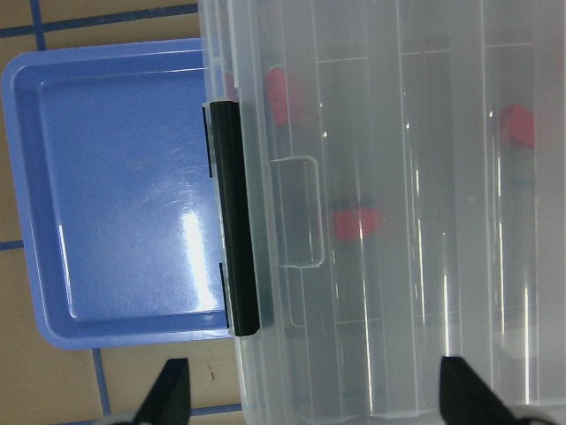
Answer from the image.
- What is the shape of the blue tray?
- Rectangular with rounded corners
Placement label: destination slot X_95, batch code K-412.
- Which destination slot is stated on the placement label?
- Slot X_95
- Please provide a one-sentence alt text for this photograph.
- A blue tray lies beside ribbed, transparent plastic through which red items are visible.
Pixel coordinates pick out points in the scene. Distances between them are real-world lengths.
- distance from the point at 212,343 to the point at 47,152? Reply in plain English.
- Approximately 29.3 centimeters.
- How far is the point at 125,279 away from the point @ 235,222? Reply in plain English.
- approx 24.7 centimeters
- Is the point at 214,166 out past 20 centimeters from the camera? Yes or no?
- Yes
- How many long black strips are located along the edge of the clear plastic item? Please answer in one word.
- One
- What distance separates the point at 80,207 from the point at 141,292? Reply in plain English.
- I get 12.2 centimeters.
